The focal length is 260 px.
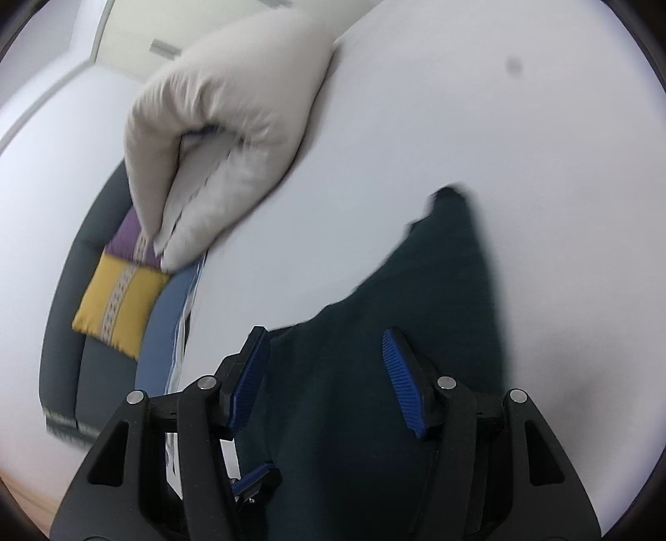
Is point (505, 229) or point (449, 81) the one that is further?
point (449, 81)

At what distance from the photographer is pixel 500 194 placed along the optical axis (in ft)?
0.386

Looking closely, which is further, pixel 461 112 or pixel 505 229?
pixel 461 112

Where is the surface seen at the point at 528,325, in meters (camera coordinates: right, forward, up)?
(0.092, 0.091, -0.024)

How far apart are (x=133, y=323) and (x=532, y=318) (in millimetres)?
1313

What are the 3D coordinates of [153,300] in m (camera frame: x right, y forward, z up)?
(-0.815, 0.982, -0.124)

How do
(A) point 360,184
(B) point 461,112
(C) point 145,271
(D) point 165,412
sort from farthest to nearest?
(C) point 145,271
(A) point 360,184
(B) point 461,112
(D) point 165,412

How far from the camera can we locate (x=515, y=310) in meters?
0.099

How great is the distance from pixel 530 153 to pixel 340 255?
0.164 meters

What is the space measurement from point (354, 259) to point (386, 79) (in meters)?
0.256

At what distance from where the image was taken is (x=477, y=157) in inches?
5.32

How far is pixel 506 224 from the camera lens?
0.365ft

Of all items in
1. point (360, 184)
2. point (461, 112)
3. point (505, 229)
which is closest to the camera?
point (505, 229)

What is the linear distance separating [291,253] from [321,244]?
0.052 meters

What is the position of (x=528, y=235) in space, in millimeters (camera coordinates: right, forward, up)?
(101, 100, 19)

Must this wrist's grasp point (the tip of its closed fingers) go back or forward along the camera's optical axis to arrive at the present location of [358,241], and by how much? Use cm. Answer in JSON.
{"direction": "forward", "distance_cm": 7.2}

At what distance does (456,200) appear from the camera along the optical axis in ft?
0.454

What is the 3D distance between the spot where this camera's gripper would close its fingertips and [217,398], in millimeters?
70

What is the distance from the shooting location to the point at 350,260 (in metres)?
0.200

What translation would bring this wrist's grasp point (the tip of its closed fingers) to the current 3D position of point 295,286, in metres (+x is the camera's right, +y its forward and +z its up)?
(-0.035, 0.121, 0.024)

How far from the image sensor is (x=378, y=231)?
0.614ft

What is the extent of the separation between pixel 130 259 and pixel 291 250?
3.790ft

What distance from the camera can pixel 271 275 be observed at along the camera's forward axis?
0.301m

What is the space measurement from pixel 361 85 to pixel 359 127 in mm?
121

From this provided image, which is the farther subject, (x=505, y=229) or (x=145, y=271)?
(x=145, y=271)

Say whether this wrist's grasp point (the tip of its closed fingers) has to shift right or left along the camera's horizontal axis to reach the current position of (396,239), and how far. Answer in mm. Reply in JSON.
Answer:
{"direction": "right", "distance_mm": 45}

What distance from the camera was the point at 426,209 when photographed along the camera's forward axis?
15.9 cm
